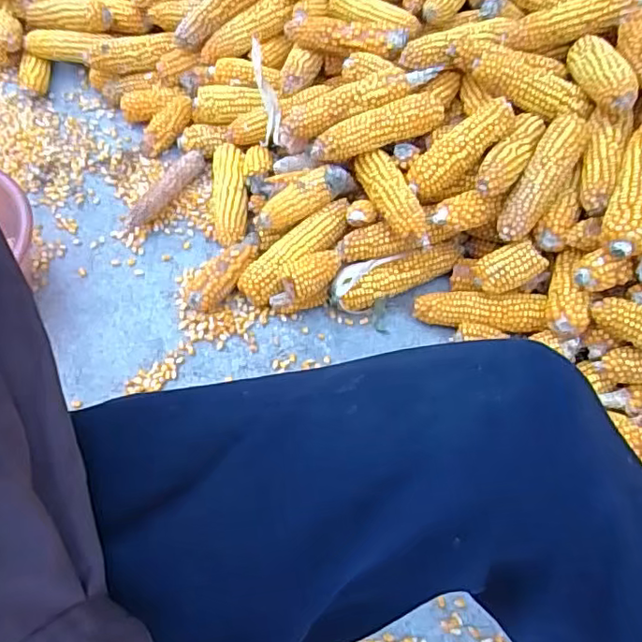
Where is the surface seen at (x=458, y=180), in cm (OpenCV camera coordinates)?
(17.2, -17.7, 73.0)

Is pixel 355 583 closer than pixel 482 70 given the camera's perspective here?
Yes

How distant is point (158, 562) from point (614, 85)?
70.2cm

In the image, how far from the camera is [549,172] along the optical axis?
0.688 m

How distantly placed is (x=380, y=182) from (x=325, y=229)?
92 mm

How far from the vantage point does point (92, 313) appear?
0.764 m

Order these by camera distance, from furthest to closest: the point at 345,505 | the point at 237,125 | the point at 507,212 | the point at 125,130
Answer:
the point at 125,130, the point at 237,125, the point at 507,212, the point at 345,505

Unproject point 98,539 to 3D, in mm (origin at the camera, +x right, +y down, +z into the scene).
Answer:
(-105, 103, 275)

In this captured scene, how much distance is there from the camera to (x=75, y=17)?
957 mm

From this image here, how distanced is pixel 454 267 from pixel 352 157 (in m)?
0.197

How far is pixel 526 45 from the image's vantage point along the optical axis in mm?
794

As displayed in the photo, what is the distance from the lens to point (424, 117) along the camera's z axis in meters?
0.742

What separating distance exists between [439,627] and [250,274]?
44.9 cm

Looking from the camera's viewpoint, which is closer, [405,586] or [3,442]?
[3,442]

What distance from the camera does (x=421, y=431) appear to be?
0.930 ft

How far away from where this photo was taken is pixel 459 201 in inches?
27.85

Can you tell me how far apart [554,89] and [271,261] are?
426mm

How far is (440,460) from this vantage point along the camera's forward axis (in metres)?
0.279

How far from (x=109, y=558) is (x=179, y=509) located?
0.041 meters

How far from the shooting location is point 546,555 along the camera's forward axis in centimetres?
31.8

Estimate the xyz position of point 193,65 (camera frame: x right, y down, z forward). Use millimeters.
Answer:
(-199, -398, 908)

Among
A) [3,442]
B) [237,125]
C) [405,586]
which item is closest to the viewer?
[3,442]

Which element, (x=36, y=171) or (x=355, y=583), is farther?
(x=36, y=171)
